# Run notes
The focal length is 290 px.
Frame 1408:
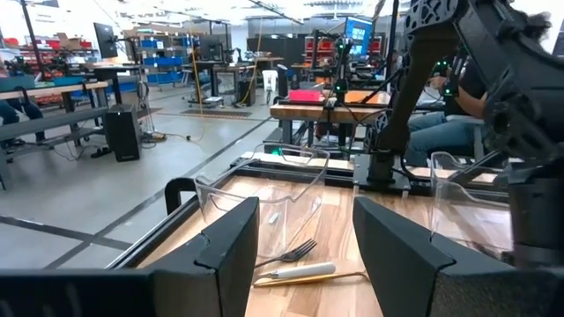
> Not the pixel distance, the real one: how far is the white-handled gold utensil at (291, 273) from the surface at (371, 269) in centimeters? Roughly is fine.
34 cm.
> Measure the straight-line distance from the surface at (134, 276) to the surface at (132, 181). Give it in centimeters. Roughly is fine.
306 cm.
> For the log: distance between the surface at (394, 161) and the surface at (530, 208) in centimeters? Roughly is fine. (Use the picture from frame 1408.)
44 cm.
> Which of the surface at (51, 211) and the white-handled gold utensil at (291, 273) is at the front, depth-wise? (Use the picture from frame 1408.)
The white-handled gold utensil at (291, 273).
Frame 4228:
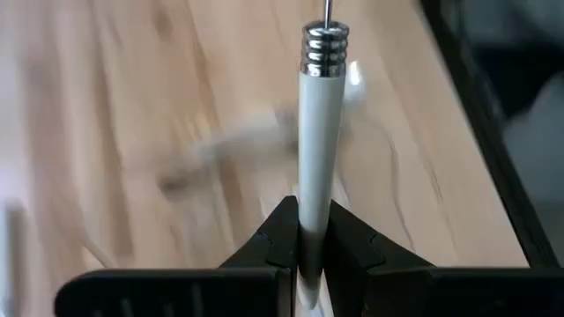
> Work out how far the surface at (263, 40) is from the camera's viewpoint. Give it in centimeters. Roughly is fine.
28 cm.
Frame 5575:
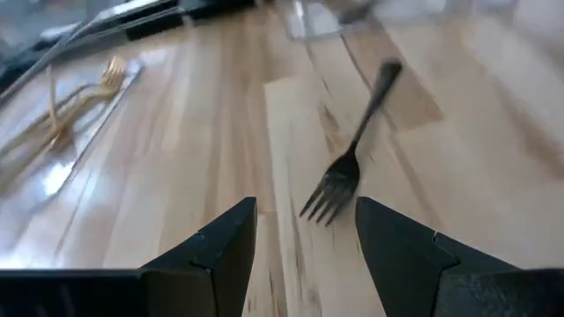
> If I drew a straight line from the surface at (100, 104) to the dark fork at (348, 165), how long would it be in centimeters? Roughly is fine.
31 cm.
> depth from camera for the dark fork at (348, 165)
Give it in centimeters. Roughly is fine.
20 cm.
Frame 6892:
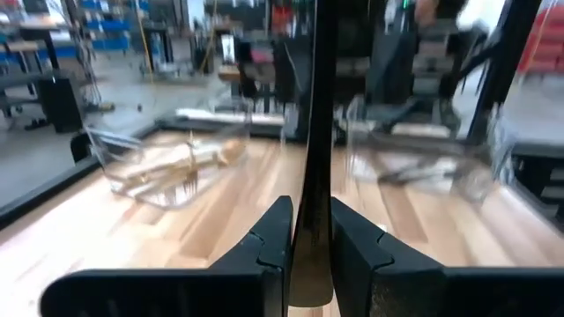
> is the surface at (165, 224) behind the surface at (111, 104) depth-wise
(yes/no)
No.
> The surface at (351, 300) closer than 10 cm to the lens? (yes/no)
Yes.
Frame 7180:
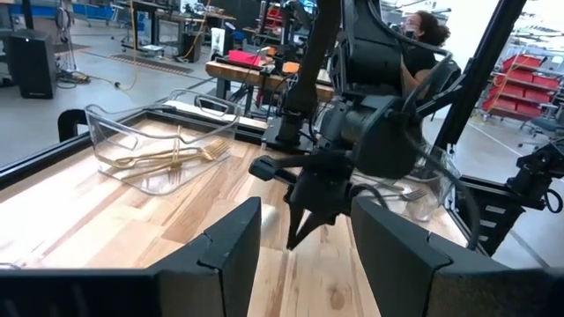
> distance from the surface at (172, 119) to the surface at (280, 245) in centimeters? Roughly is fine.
47 cm.
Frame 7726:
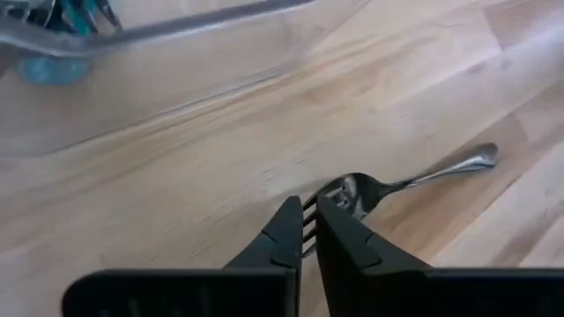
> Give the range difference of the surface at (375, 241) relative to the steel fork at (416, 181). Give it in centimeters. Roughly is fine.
-9 cm.
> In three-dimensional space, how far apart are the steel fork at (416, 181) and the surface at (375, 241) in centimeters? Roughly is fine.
11 cm.
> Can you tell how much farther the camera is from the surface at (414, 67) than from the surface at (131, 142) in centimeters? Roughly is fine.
7 cm.
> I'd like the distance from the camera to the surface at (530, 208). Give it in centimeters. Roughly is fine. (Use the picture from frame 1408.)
22 cm.
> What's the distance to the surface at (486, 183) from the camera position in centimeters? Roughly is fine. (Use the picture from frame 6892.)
50 cm.
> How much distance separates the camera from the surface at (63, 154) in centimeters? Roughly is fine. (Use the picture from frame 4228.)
27 cm.
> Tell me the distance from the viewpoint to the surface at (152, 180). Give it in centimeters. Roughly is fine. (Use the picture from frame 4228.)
26 cm.
